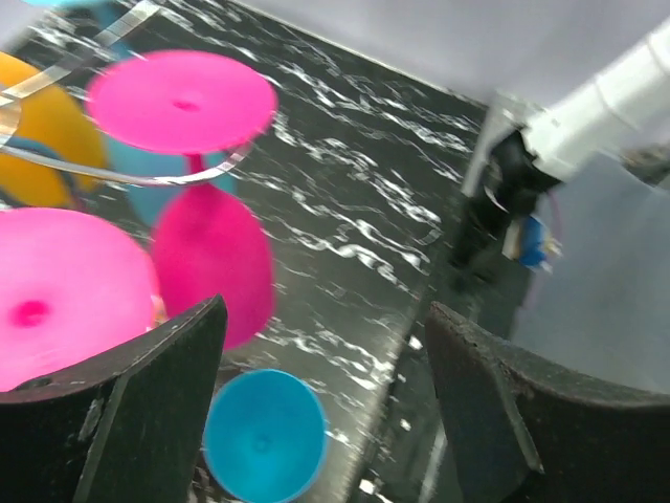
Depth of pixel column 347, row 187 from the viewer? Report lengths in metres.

About 0.587 m.

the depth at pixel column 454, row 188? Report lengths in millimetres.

About 619 mm.

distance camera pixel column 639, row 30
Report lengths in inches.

About 22.9 in.

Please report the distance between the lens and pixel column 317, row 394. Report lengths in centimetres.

About 44.9 cm.

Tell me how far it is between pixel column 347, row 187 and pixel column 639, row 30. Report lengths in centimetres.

About 47.5 cm.

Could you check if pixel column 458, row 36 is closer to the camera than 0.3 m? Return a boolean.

False

